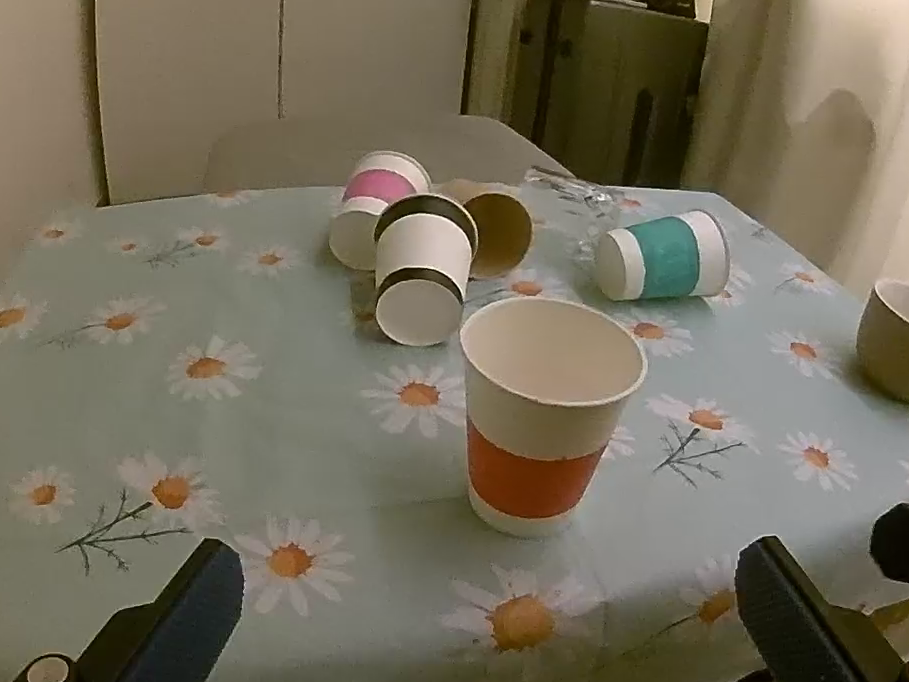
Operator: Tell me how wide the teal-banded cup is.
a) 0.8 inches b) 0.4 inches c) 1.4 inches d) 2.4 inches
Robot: d) 2.4 inches
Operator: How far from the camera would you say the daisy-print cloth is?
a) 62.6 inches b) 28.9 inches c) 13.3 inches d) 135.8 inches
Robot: c) 13.3 inches
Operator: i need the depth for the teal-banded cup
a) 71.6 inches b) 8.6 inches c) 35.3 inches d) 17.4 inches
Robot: d) 17.4 inches
